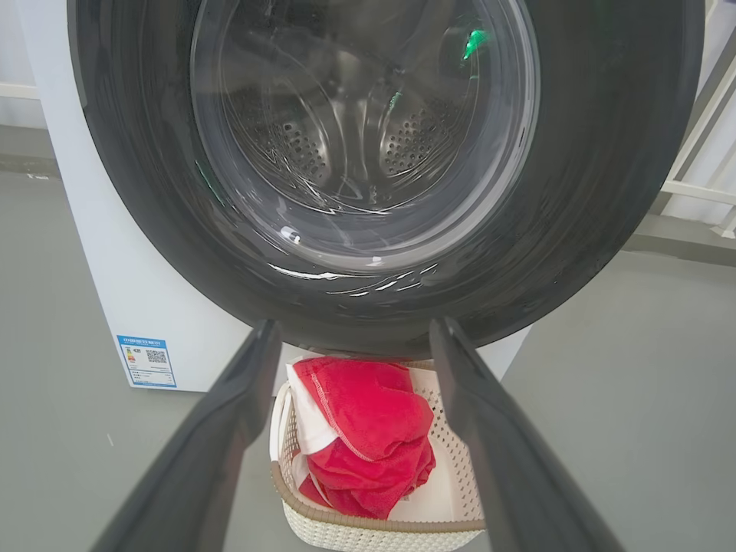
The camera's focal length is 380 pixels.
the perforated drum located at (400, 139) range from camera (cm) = 42
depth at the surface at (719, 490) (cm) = 65
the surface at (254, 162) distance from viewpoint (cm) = 41
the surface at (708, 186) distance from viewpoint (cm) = 132
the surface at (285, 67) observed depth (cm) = 37
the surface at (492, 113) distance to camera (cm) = 39
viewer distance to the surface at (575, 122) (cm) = 35
